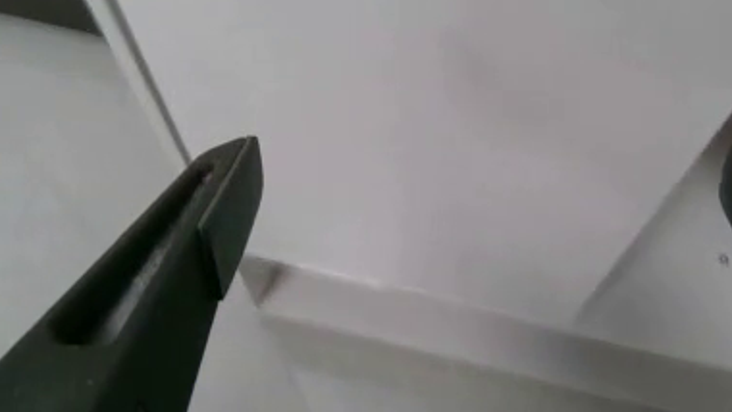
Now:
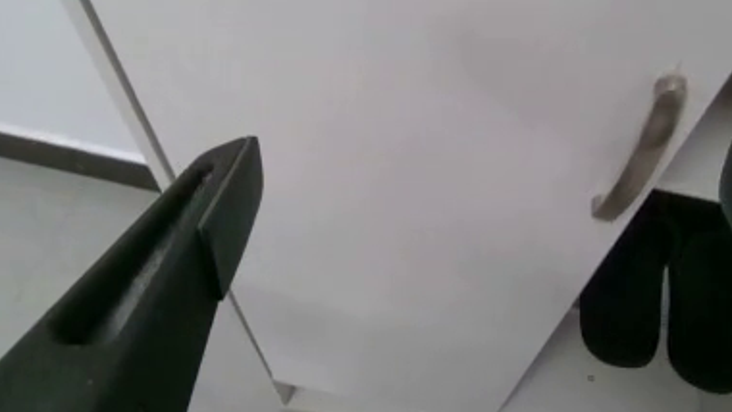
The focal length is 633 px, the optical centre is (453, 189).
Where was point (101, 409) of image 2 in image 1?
on the gripper
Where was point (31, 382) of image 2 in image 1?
on the gripper
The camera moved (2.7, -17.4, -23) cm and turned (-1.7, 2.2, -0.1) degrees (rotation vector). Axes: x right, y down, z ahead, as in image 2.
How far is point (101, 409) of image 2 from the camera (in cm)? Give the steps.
Match in image 1: it moves with the camera, so can't triangulate
Estimated depth ≈ 6.8 cm
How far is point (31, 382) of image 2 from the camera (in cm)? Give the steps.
Match in image 1: it moves with the camera, so can't triangulate
Estimated depth ≈ 6.8 cm
